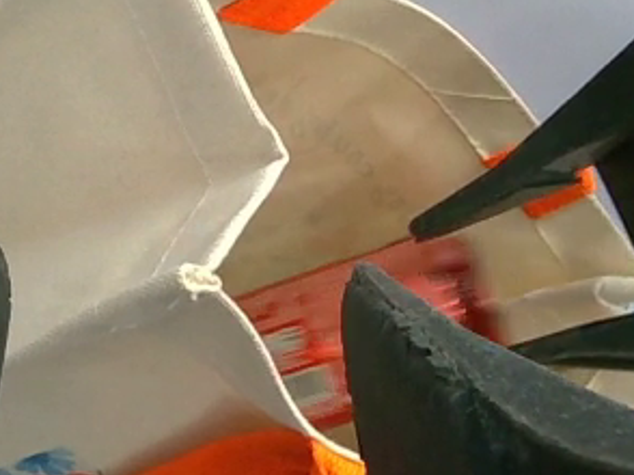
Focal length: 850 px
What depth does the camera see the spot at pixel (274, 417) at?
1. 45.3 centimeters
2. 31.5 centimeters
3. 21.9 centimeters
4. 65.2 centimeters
3.
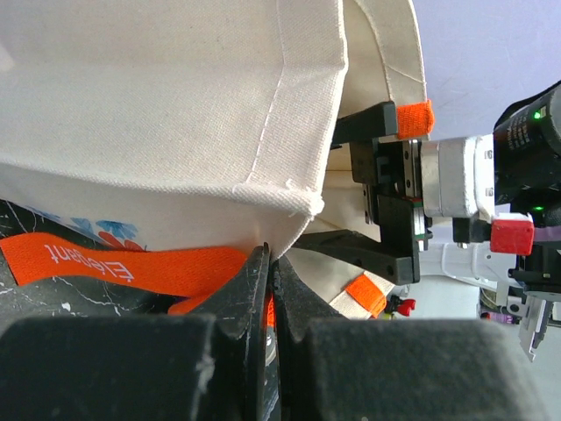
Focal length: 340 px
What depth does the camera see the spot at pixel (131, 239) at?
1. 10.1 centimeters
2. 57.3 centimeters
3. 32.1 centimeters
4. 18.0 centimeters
4.
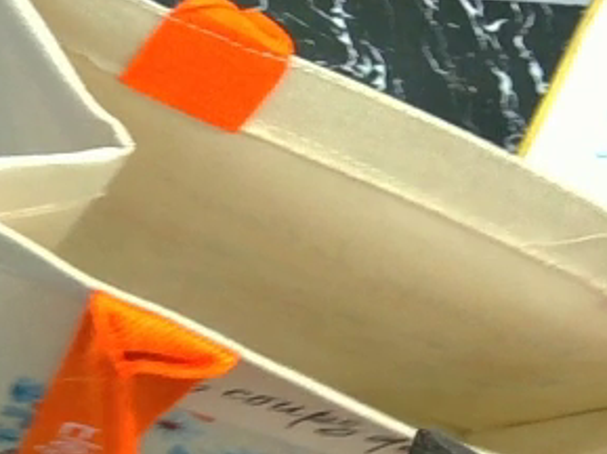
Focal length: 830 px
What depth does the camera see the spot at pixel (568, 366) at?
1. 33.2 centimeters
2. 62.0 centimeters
1.
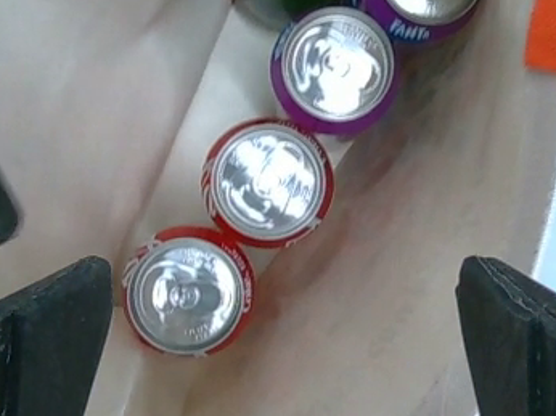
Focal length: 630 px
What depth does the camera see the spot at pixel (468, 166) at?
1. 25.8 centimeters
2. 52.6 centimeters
1.
